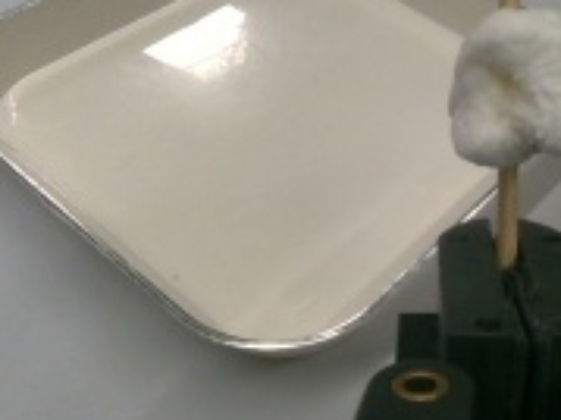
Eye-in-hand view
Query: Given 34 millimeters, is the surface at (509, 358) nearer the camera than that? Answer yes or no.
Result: no
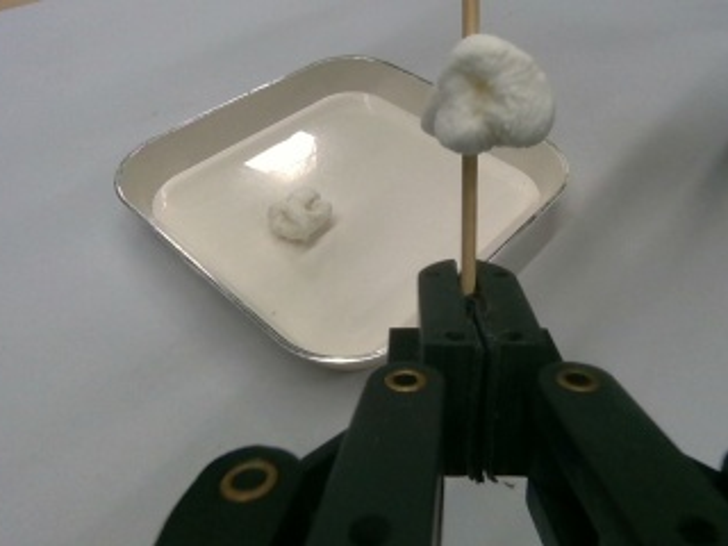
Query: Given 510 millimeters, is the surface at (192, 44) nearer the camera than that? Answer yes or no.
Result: yes
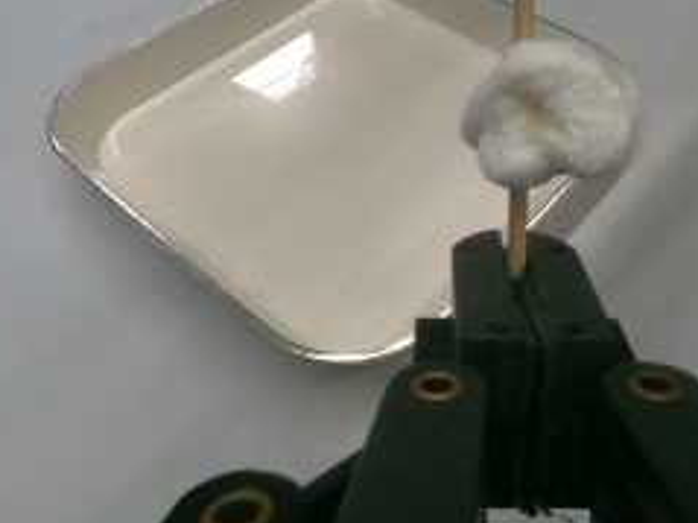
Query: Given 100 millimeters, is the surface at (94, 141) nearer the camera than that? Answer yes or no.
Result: no
